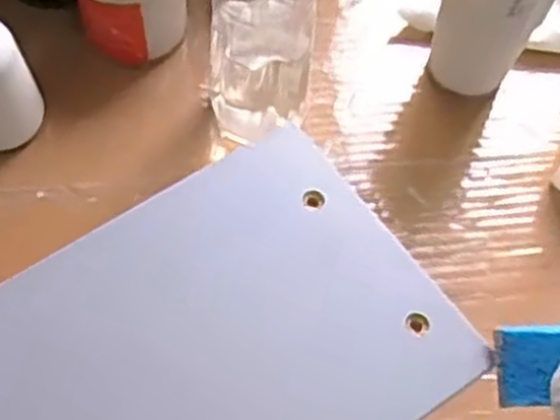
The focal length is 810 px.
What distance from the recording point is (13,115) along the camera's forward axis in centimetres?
53.2

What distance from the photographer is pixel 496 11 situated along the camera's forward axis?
515 millimetres

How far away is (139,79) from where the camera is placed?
61.1 cm

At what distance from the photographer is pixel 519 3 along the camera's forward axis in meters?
0.506

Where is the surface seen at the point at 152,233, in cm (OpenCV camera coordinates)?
(-5.2, 0.9, 32.3)

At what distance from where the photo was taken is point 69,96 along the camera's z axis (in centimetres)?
59.5

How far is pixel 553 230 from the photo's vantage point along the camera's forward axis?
58.8 centimetres

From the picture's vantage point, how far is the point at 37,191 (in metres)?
0.556

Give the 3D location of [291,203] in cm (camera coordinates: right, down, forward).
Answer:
(0.4, -0.3, 33.3)

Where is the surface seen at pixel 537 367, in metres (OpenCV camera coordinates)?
(0.089, 0.055, 0.298)

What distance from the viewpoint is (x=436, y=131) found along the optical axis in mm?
622

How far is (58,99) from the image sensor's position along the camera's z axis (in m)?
0.590
